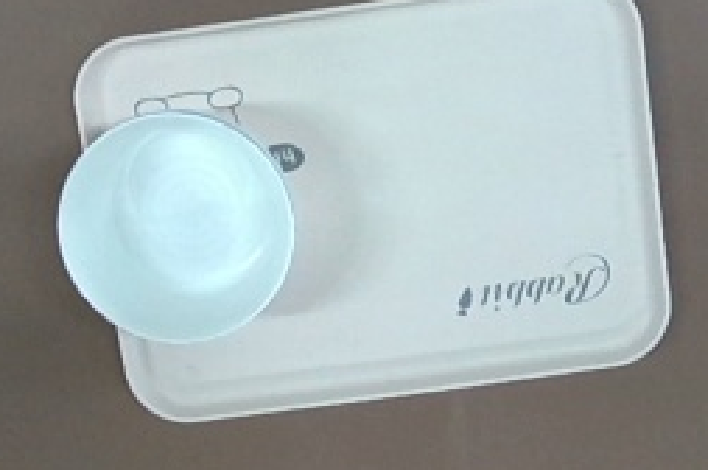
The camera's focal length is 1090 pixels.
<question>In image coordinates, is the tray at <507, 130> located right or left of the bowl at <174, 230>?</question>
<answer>Right</answer>
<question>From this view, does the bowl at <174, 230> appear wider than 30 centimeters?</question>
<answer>No</answer>
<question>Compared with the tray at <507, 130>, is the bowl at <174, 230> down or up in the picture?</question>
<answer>Down</answer>
